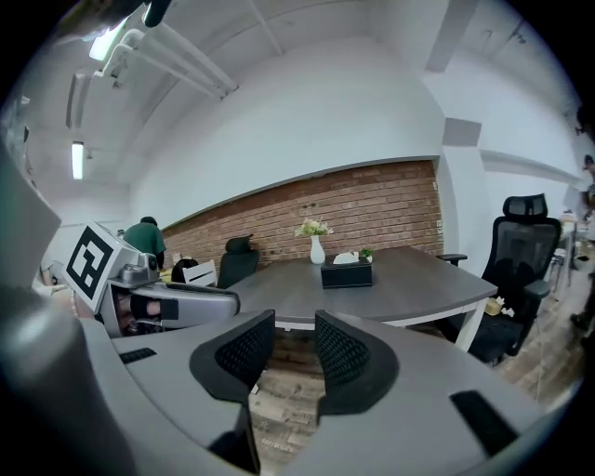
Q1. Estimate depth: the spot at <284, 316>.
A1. Its depth is about 0.430 metres.

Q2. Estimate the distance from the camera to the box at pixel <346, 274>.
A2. It's 0.536 metres away.

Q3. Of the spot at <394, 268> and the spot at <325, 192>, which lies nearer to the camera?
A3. the spot at <394, 268>

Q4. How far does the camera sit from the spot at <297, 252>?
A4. It's 1.225 metres away.

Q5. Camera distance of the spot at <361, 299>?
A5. Looks like 0.441 metres.

